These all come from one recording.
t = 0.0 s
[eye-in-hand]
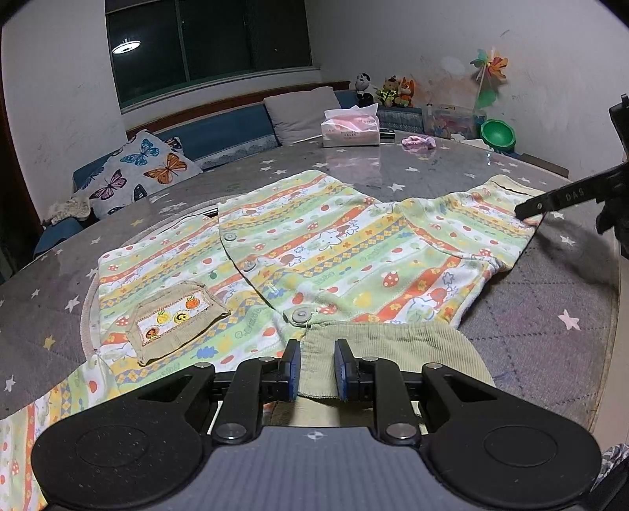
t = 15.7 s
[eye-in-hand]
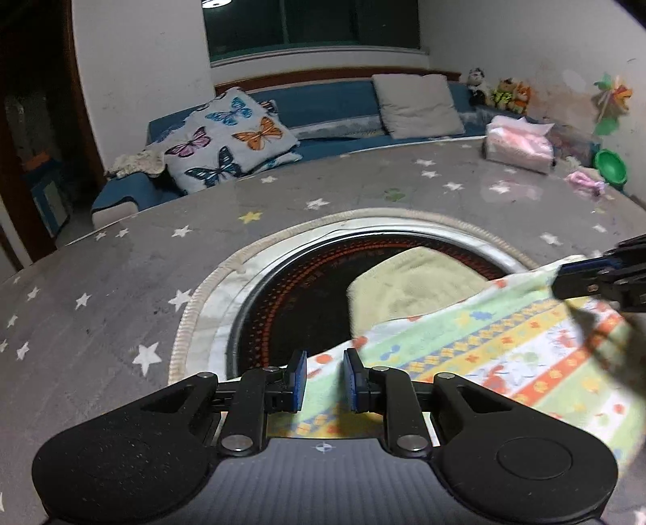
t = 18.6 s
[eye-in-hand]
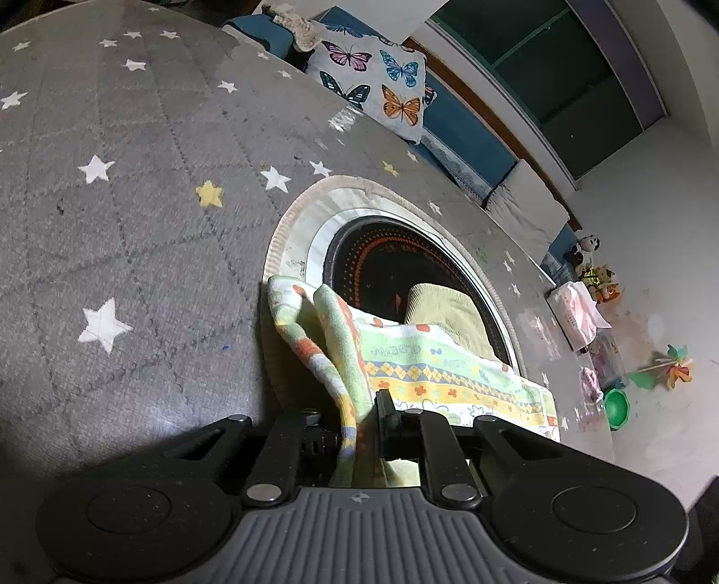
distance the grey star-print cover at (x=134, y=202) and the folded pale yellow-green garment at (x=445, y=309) 0.8 feet or so.
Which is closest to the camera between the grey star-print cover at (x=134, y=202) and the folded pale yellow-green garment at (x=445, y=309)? The grey star-print cover is the nearer one.
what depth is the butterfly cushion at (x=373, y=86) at Around 3.8 feet.
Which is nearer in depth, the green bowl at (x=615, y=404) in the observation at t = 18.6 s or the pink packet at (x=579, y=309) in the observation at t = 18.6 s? Going with the pink packet.
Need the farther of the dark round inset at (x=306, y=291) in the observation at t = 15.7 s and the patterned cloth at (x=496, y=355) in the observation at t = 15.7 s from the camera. The dark round inset is further away.
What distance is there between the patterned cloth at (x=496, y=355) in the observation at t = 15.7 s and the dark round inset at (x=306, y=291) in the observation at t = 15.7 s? 0.5 feet
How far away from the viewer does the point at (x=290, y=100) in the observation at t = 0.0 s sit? 5.8 feet or so.
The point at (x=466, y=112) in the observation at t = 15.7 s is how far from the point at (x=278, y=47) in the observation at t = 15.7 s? Around 5.1 feet, point to point.
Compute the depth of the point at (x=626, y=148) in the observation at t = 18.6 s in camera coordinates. That's 6.7 feet.
